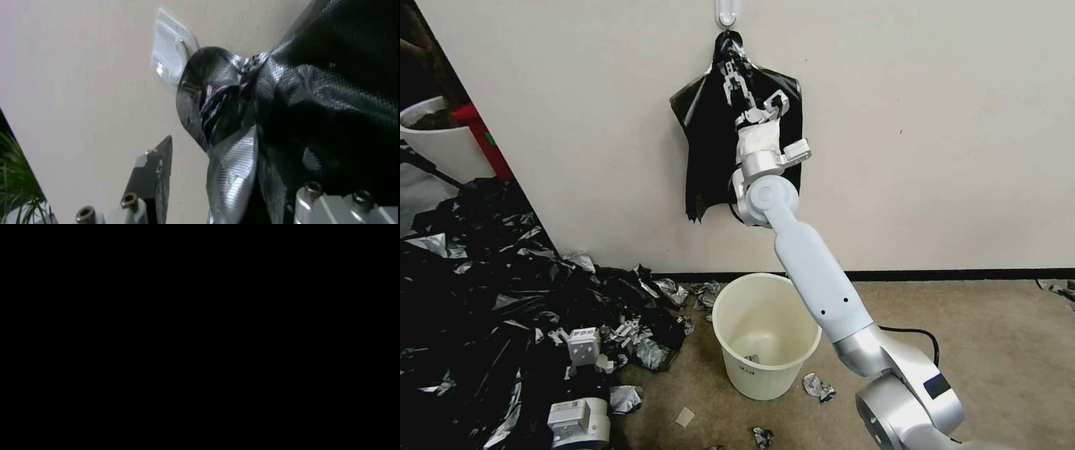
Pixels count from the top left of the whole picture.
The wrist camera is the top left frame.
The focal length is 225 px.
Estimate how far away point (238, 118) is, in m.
0.13
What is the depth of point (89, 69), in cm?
30.6
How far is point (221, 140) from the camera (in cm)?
13.0
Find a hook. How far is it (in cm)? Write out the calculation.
Pixel: (169, 50)
Opposite edges: (154, 70), (181, 23)
Size in the image = sqrt((181 - 154)**2 + (70 - 23)**2) = 54 px
Physical size ~ 4.8 cm
Depth = focal length * physical size / size in the image = 225 * 4.8 / 54 = 20.0 cm
